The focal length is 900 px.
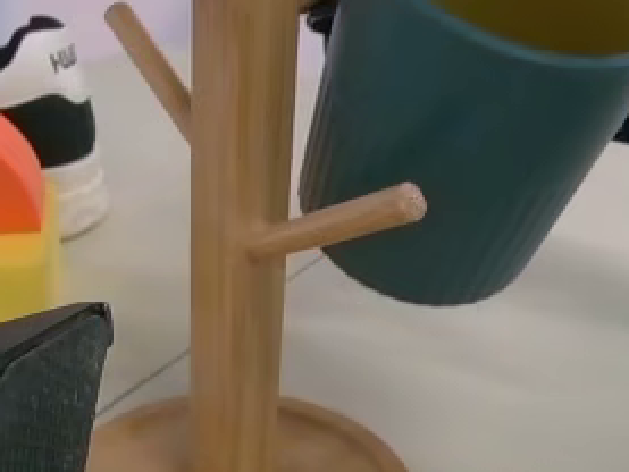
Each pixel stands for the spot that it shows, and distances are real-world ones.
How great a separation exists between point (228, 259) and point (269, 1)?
0.073 meters

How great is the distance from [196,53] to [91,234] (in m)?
0.300

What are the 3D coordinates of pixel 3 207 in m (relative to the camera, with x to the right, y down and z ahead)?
(-0.140, -0.013, 0.406)

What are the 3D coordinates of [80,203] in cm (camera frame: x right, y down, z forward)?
(-13.4, -1.9, 51.8)

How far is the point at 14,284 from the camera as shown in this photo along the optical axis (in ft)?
1.267

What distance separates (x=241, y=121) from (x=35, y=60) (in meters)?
0.299

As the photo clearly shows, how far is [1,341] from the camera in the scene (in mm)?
82

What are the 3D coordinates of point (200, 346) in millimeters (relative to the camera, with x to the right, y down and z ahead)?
(-35, 34, 275)

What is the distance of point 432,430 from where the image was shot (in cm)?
35.9

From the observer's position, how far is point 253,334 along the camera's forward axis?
0.883ft

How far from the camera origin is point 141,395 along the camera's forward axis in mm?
376

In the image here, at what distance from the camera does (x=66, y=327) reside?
3.55 inches

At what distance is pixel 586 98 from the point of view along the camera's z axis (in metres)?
0.214

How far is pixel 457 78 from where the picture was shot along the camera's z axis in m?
0.211

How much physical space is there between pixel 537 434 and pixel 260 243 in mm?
172

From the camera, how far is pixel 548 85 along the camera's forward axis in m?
0.208

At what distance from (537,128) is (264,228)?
0.077 meters
